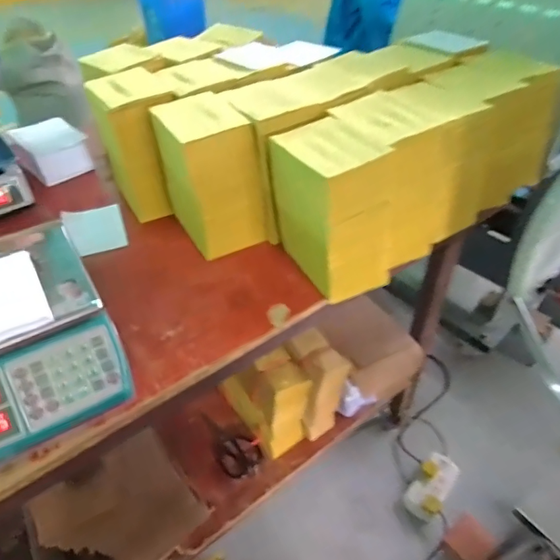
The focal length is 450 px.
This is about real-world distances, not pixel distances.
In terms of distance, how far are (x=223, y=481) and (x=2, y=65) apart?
214.3cm

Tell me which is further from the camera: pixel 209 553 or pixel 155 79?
pixel 209 553

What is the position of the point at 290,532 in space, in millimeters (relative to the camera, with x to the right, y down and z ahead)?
(30, 697, 1243)

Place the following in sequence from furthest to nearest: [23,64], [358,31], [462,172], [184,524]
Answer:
[23,64] → [358,31] → [184,524] → [462,172]

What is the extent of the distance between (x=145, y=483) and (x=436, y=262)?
0.766 meters

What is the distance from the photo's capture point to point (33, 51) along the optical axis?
2.120m

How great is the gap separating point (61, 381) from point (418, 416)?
4.187ft

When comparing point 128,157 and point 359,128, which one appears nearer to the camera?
point 359,128

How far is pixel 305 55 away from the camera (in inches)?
35.12

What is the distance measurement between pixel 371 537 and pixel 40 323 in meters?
1.098

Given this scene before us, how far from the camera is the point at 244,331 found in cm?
67.8

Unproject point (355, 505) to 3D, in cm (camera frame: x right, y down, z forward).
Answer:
(21.6, 64.6, 129.1)

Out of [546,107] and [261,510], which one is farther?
[261,510]

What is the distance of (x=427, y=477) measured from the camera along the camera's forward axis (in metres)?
1.345

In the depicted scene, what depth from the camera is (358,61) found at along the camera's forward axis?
0.858m

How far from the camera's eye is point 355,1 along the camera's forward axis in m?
1.698

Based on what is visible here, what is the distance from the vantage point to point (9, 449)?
0.527 metres

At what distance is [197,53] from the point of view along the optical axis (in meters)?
0.957

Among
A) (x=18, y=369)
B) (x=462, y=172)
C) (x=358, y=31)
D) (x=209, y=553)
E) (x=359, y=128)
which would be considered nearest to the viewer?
(x=18, y=369)

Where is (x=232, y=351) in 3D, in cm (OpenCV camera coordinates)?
(-6.9, 10.3, 65.1)

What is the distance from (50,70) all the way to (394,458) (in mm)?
2281

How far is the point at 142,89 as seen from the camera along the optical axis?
78.5 cm

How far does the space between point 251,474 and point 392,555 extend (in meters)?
0.516
